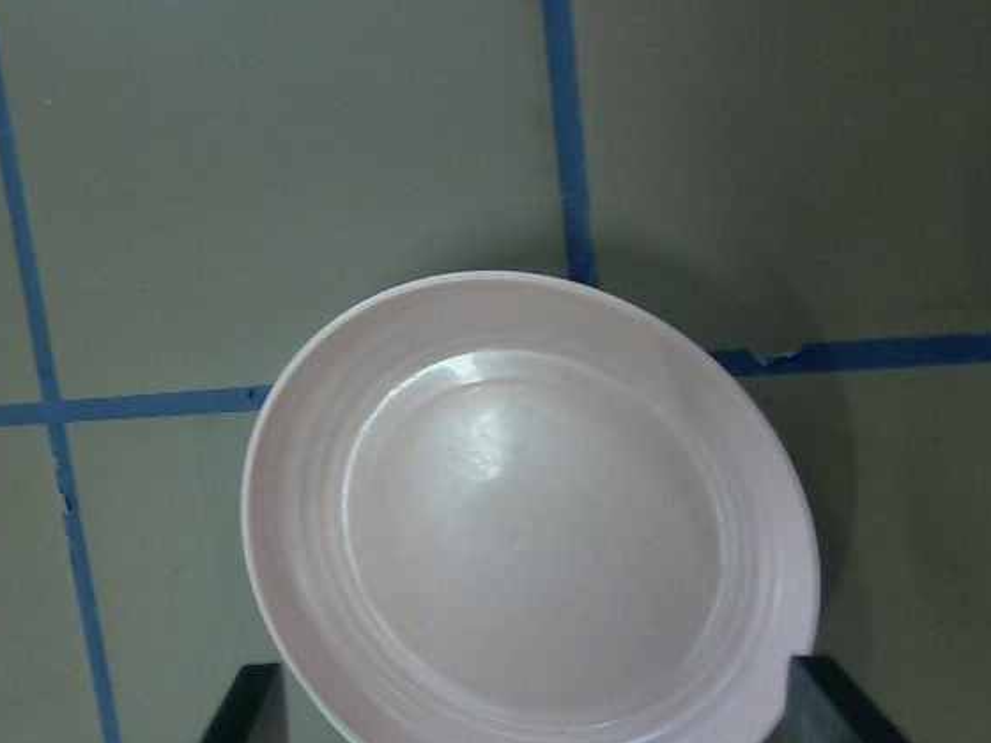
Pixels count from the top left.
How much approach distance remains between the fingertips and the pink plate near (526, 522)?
Around 5.9 inches to go.

